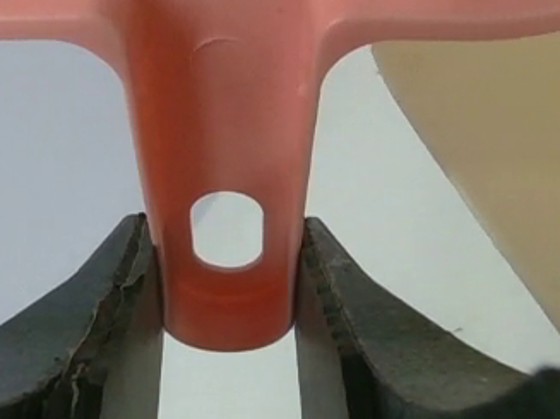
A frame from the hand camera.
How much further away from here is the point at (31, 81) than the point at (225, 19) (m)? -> 0.373
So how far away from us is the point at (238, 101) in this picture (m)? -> 0.110
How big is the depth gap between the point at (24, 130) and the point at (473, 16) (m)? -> 0.391
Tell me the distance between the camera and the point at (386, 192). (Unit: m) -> 0.452
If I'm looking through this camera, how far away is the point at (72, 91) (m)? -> 0.478
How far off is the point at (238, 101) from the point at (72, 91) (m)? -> 0.395
